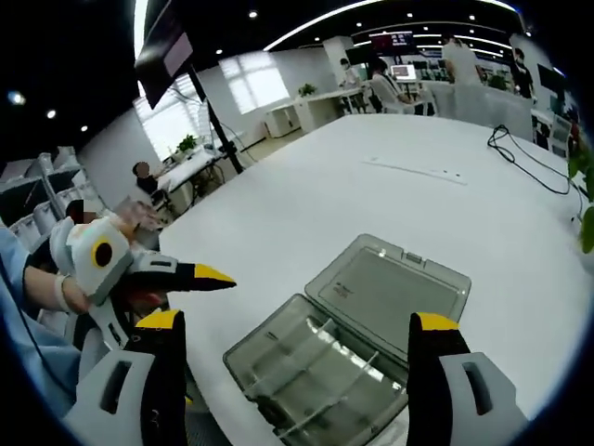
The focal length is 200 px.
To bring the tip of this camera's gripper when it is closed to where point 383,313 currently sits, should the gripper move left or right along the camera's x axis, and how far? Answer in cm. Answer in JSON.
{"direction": "right", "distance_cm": 8.2}

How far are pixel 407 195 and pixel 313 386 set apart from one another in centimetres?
34.3

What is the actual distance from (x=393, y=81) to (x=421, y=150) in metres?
1.558

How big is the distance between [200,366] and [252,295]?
0.139 meters

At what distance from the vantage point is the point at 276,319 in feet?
0.624

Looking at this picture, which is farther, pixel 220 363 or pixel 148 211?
pixel 148 211

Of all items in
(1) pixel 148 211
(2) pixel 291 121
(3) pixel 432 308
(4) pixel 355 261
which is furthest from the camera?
(2) pixel 291 121

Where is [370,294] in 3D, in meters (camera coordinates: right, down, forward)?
(0.079, 0.072, 0.192)

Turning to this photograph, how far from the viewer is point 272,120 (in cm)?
406.7

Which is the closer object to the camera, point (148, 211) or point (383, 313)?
point (383, 313)

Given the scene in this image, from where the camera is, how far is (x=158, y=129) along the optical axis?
314.4 centimetres

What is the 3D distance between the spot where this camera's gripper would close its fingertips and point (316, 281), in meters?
0.093

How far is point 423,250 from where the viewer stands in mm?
232

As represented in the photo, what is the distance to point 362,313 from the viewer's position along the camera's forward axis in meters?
0.177

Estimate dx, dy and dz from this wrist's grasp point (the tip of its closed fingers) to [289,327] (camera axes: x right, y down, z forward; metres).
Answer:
(-0.014, 0.058, 0.088)

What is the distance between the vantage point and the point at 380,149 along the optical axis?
515mm

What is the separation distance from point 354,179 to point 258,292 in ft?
1.035

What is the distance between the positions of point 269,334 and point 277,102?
528.2 cm

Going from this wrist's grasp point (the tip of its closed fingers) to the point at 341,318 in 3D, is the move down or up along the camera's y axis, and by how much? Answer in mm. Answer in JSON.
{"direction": "down", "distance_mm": 29}

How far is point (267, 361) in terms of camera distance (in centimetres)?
18.9

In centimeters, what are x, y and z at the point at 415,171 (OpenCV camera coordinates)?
(26.8, -12.7, 37.7)

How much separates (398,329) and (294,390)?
0.125m

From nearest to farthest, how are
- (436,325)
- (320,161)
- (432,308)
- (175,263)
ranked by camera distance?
(436,325) < (432,308) < (175,263) < (320,161)

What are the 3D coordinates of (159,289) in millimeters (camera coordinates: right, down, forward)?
(-156, 70, 173)

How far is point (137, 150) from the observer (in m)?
3.042

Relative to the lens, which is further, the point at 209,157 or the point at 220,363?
the point at 209,157

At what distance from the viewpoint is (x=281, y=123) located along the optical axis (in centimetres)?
409.9
